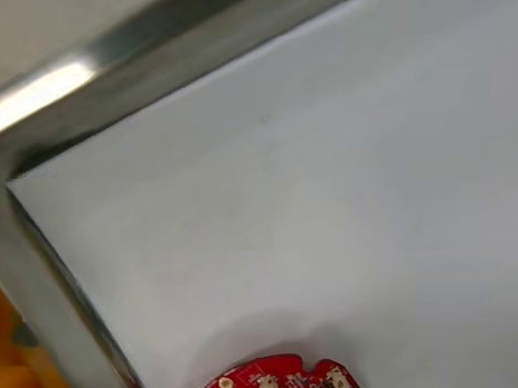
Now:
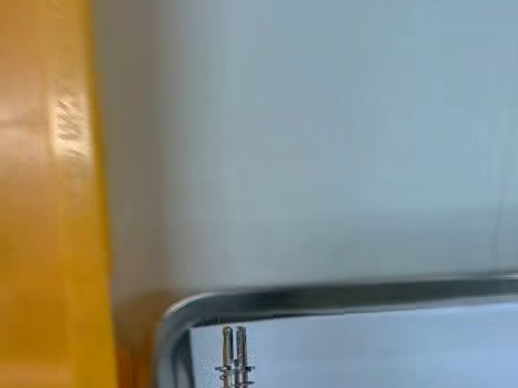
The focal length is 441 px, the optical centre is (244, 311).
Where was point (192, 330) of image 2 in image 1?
[13, 184]
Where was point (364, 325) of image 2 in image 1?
[228, 90]
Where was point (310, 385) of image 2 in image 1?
[198, 200]
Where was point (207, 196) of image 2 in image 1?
out of view
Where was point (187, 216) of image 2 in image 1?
out of view
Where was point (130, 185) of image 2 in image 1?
out of view
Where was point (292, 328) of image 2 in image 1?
[138, 133]
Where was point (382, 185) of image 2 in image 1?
out of view
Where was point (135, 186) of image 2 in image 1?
out of view
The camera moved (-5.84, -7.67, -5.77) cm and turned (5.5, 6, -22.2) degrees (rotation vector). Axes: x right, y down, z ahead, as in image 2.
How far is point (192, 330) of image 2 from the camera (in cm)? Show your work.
Same point in image 1: (13, 184)
Lens distortion: small
Corrected for the turn = (13, 184) rotated by (-5.5, -6, 22.2) degrees = (21, 134)
Parallax in y = 134 − 330 = -196 px
Pixels from centre = 134 − 311 = -177 px
Depth = (focal length × move down − pixels from centre × move ahead) ÷ parallax = (441 × (-7.67) − (-177) × (-5.77)) ÷ (-196) = (-3382.47 − 1021.29) ÷ (-196) = -4403.76 ÷ (-196) = 22.5 cm
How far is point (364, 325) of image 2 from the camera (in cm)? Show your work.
Same point in image 1: (228, 90)
Lens distortion: small
Corrected for the turn = (228, 90) rotated by (-5.5, -6, 22.2) degrees = (258, 141)
Parallax in y = 141 − 325 = -184 px
Pixels from centre = 141 − 311 = -170 px
Depth = (focal length × move down − pixels from centre × move ahead) ÷ parallax = (441 × (-7.67) − (-170) × (-5.77)) ÷ (-184) = (-3382.47 − 980.9) ÷ (-184) = -4363.37 ÷ (-184) = 23.7 cm
